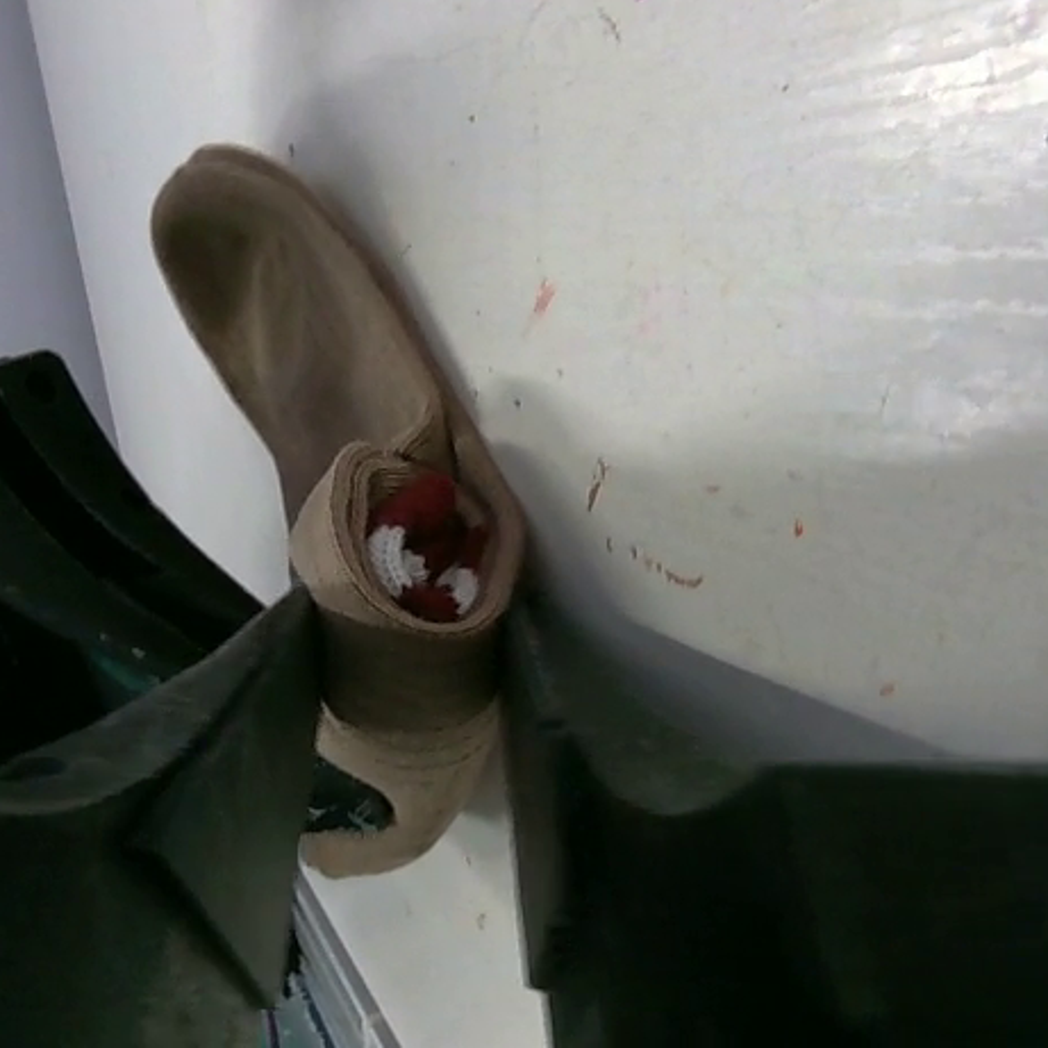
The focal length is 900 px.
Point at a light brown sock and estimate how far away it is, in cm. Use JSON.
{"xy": [301, 321], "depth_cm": 19.2}
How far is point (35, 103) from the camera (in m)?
0.649
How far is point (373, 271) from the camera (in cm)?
17.5
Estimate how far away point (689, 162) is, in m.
0.095
